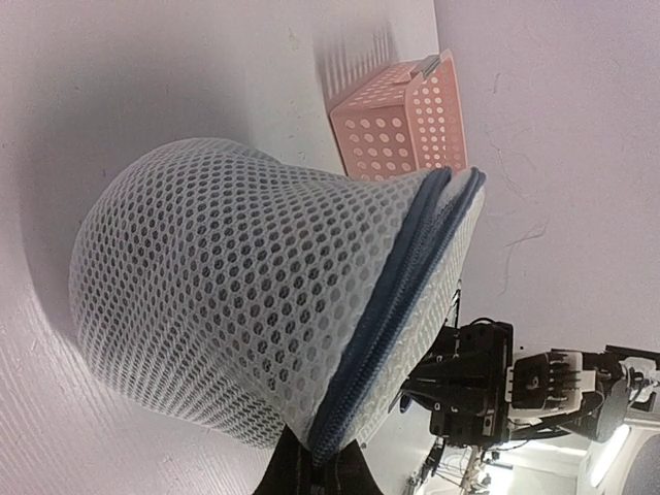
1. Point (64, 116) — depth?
approximately 13.5 cm
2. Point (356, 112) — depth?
approximately 30.4 cm
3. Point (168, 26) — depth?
approximately 17.4 cm
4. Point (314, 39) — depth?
approximately 29.2 cm
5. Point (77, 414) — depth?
approximately 15.0 cm
